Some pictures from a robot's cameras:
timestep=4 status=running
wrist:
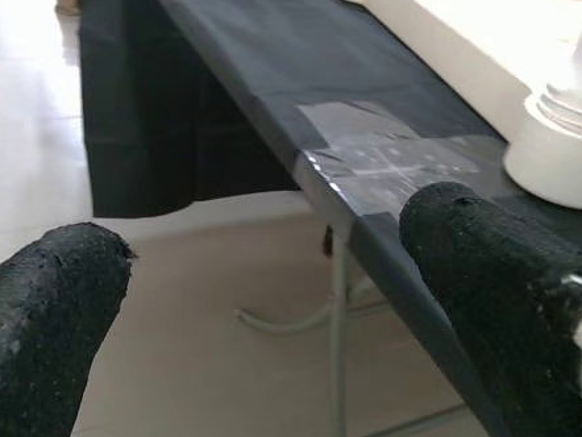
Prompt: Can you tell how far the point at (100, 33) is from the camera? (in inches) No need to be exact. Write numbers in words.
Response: thirty-one inches

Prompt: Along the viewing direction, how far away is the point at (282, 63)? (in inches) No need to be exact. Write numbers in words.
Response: sixteen inches

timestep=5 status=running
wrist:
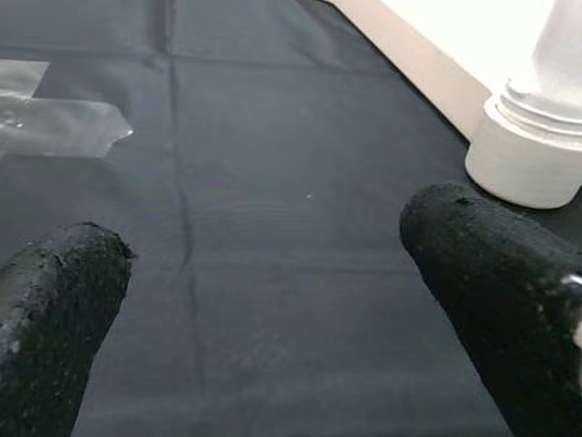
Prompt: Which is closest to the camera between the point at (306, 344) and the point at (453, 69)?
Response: the point at (306, 344)

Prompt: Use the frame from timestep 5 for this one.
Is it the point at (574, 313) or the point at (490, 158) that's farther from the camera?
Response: the point at (490, 158)

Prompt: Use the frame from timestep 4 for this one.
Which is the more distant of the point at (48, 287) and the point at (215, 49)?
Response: the point at (215, 49)

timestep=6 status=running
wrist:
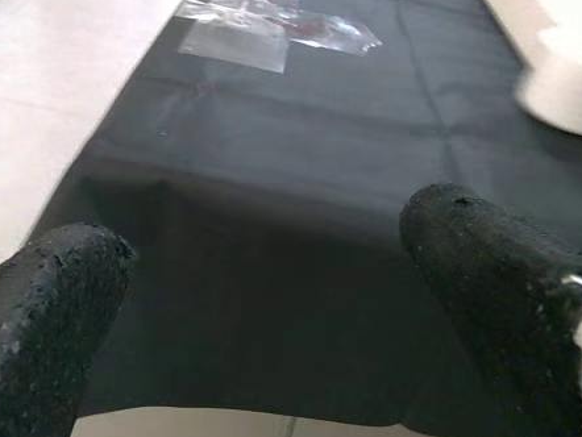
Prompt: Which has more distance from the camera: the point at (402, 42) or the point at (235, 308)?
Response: the point at (402, 42)

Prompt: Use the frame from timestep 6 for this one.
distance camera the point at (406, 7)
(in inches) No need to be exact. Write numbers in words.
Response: sixteen inches

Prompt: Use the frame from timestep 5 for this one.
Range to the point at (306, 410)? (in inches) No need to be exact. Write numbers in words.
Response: six inches

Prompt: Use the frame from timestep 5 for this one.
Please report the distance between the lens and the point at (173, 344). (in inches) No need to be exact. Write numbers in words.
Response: seven inches

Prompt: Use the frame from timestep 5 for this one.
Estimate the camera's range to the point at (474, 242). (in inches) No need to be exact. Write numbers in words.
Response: three inches

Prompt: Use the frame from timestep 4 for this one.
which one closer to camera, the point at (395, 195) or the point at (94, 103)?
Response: the point at (395, 195)

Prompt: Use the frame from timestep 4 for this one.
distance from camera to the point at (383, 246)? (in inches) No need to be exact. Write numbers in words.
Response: ten inches

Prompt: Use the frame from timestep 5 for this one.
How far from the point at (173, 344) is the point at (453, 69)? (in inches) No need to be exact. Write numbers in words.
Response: nine inches

